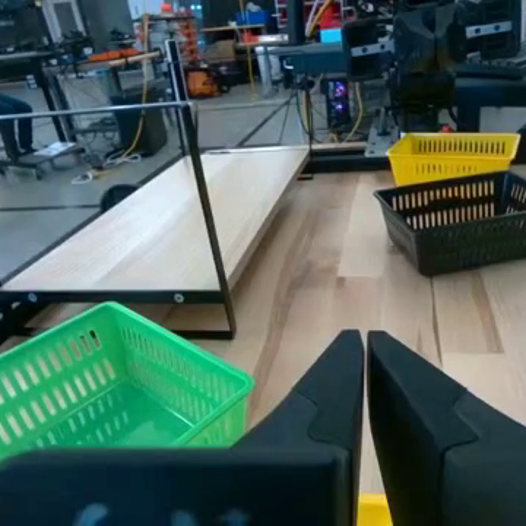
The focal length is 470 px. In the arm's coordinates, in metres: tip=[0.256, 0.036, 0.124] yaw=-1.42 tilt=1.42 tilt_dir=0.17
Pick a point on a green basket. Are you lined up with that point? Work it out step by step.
Green basket: pixel (107, 385)
Spot straight below the gripper: below the image
Offset right in the image ≈ -0.177 m
Offset up in the image ≈ 0.165 m
Image right, in the arm's axes = (cos(yaw), sin(yaw)) = (cos(-1.42), sin(-1.42)) = (0.150, -0.989)
Image up, in the arm's axes = (-sin(yaw), cos(yaw)) = (0.989, 0.150)
Move = offset right × image right + offset up × image up = -0.177 × (0.150, -0.989) + 0.165 × (0.989, 0.150) = (0.137, 0.200) m
Target = tip + move = (0.256, 0.036) + (0.137, 0.200) = (0.393, 0.236) m
Length of the move = √(0.137² + 0.200²) = 0.242 m
Lined up (within 0.02 m)? 0.242 ≥ 0.02, so no
